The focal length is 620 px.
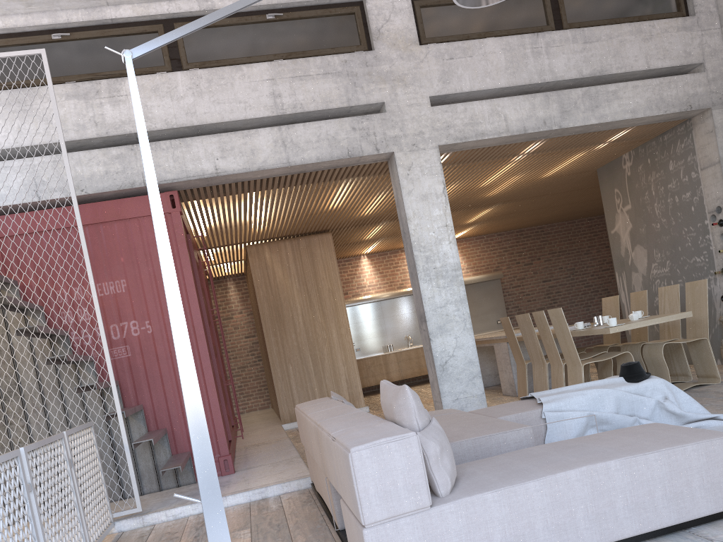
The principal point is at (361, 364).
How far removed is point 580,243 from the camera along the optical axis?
1596 cm

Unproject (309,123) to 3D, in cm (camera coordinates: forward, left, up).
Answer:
(676, 57, 262)

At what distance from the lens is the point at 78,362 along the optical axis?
20.8 feet

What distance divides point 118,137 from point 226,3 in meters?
1.85

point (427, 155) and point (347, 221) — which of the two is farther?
point (347, 221)

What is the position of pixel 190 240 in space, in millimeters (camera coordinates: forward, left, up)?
(7645, 2114, 1531)

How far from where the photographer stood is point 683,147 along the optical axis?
8.24 meters

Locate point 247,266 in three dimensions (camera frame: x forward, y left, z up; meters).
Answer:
(12.38, 2.28, 1.96)

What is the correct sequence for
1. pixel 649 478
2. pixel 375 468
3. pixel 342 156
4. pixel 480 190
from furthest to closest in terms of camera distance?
pixel 480 190 > pixel 342 156 > pixel 649 478 > pixel 375 468

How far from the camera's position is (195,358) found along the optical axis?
6.65 m

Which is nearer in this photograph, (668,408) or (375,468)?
(375,468)

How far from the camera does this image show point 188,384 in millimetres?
2827

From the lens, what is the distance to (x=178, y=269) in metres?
6.63

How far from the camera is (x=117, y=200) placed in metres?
6.49

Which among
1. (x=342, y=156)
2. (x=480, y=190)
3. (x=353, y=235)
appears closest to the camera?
(x=342, y=156)

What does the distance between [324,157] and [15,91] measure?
3150 millimetres

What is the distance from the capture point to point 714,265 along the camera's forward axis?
26.7ft

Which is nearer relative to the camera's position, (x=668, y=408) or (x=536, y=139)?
(x=668, y=408)

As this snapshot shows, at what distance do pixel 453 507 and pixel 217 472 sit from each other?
4348 mm

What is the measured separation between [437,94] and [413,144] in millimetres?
643

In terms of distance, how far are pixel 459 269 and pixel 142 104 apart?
150 inches

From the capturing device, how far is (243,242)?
10512 mm

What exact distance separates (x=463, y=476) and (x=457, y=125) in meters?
5.11
